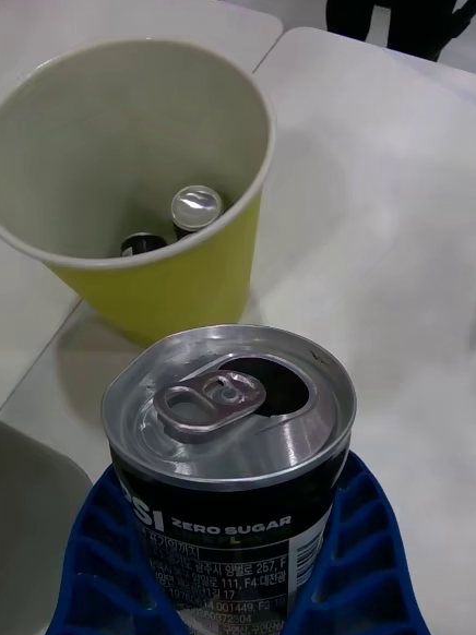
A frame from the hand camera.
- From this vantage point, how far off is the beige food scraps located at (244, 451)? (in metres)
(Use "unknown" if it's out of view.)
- unknown
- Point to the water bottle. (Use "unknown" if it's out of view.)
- unknown
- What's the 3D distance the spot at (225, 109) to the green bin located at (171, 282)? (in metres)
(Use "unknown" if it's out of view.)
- 0.161 m
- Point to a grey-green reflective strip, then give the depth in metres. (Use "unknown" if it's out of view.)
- unknown
